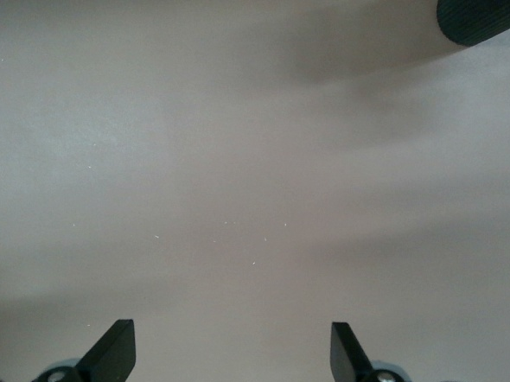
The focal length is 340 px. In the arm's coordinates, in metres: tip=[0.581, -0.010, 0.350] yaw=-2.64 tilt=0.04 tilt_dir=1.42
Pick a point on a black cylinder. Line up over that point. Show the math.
Black cylinder: at (468, 22)
Spot straight below the gripper: (253, 215)
Offset right in the picture ≈ 0.258 m
Offset up in the picture ≈ 0.242 m
Picture right, in the arm's axes = (cos(yaw), sin(yaw)) = (cos(-2.64), sin(-2.64)) = (-0.877, -0.481)
Picture up, in the arm's axes = (-sin(yaw), cos(yaw)) = (0.481, -0.877)
Move = offset right × picture right + offset up × picture up = 0.258 × (-0.877, -0.481) + 0.242 × (0.481, -0.877) = (-0.110, -0.336) m
Goal = tip + move = (0.581, -0.010) + (-0.110, -0.336) = (0.471, -0.346) m
Distance to move = √((-0.110)² + (-0.336)²) = 0.354 m
Lined up before moving (within 0.02 m)? 0.354 ≥ 0.02, so no
